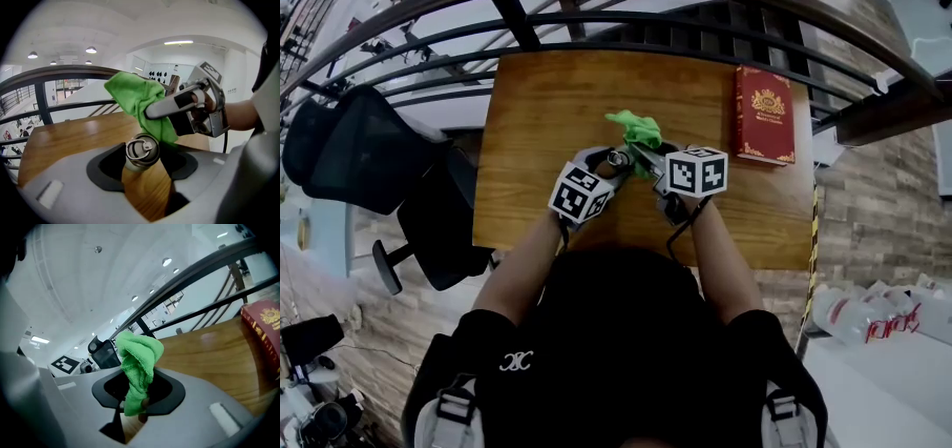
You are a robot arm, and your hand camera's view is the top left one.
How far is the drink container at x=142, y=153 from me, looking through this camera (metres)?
0.078 m

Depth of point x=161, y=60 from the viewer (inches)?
112.7 in

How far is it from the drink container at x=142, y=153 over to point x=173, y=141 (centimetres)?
5.6 cm

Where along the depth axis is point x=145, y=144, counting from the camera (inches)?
3.2 in

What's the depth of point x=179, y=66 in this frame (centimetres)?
242.7 cm

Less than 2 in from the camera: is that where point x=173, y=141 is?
no

